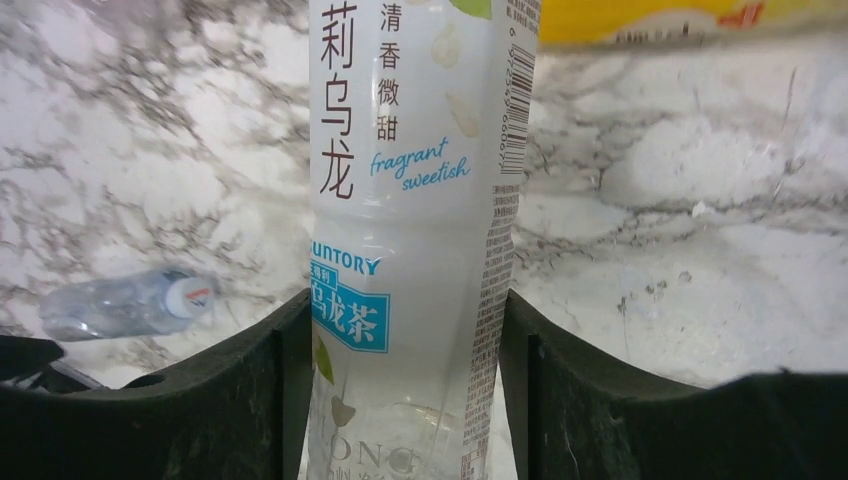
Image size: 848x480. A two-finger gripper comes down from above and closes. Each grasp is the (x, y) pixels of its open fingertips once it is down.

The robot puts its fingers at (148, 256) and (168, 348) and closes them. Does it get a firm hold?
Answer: Yes

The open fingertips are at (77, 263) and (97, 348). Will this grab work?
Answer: No

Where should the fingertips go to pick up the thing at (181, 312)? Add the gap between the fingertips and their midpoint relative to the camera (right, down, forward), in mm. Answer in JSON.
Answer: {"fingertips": [[125, 264], [142, 342]], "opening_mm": 73, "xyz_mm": [-264, 55, 387]}

